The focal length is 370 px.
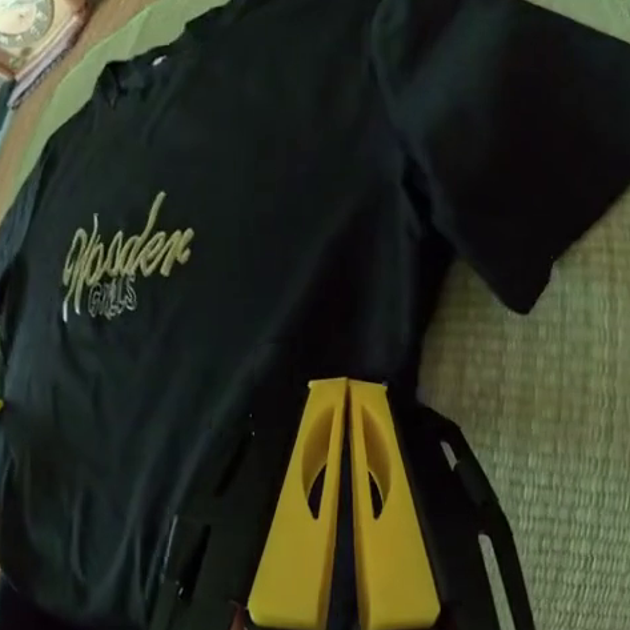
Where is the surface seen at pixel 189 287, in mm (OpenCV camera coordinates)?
(-95, -24, 279)

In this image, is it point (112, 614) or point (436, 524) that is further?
point (112, 614)

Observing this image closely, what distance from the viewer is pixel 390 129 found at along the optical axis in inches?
9.08

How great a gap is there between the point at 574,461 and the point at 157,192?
379mm

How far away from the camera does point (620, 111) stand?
0.167 metres

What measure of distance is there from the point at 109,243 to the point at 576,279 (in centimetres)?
39.2

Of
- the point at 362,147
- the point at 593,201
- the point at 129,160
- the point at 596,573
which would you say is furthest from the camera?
the point at 129,160

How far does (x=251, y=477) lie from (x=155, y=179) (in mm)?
337

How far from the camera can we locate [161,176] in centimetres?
33.2

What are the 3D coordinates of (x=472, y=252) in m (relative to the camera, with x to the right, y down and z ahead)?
(0.080, -0.035, 0.184)

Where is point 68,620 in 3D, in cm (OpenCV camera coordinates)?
(-28.8, 31.3, 26.7)

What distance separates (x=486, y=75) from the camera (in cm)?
19.1

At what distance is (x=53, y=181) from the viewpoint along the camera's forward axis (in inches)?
19.03

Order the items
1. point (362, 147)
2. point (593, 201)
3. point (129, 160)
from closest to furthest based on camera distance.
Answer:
point (593, 201) < point (362, 147) < point (129, 160)

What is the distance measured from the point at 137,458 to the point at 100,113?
0.469 metres

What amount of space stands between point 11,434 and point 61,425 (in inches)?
6.64

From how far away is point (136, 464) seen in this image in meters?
0.270

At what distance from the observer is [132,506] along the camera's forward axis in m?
0.262

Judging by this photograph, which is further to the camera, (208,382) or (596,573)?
(208,382)

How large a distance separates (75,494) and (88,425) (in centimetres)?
7.7

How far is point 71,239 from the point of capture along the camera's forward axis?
401 mm

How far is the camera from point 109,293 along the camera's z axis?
33.3 centimetres
